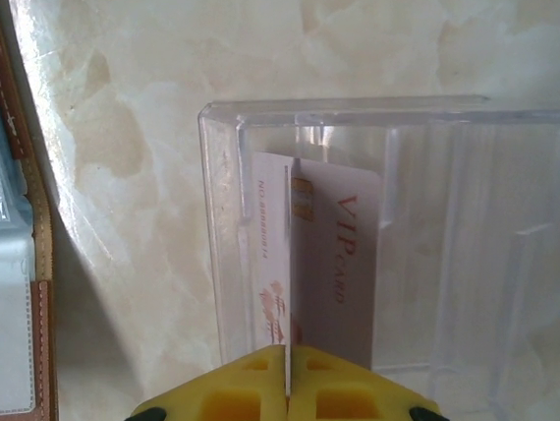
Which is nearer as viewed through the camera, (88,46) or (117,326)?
(88,46)

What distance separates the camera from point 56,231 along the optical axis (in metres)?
0.142

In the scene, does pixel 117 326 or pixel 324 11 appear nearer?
pixel 324 11

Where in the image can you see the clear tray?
(464, 224)

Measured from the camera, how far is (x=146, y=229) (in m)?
0.142

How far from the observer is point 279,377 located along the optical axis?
0.239 ft

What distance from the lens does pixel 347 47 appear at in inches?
4.88

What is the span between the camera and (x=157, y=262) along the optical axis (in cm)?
14.5

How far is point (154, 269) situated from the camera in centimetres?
14.6

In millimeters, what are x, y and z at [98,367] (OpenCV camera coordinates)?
(-75, 65, 159)

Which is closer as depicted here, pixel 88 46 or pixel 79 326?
pixel 88 46

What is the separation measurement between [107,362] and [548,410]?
7.51 inches

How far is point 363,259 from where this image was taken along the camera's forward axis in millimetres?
91

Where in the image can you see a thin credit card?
(288, 264)

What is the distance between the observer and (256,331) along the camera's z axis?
0.150 meters

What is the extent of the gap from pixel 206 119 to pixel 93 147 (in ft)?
0.132

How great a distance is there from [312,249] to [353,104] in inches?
2.20

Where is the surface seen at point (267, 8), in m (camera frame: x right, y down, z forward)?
(-0.004, -0.063, 0.121)

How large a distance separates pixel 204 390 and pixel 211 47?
0.331ft
